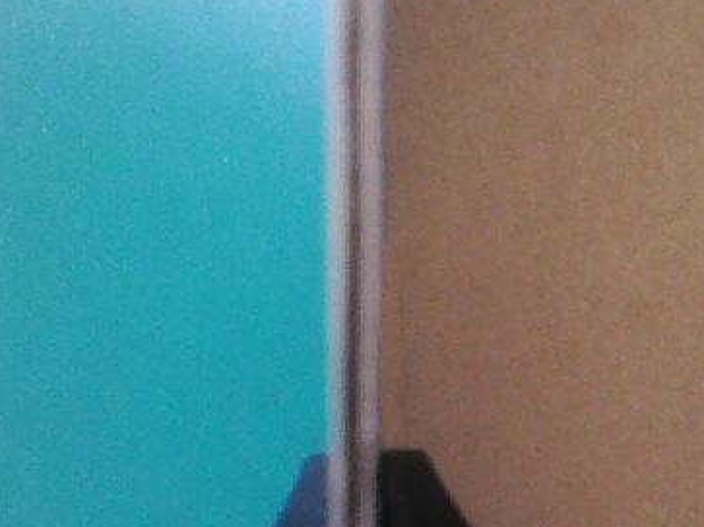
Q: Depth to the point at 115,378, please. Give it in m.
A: The camera is 0.48 m from the point at 115,378.
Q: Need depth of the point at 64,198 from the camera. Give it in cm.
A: Depth: 48 cm.
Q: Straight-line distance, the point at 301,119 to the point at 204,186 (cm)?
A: Straight line: 6 cm.
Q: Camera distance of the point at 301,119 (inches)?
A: Approximately 16 in.
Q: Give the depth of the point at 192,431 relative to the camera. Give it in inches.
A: Somewhere near 18 in.
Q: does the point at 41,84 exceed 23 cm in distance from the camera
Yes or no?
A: yes
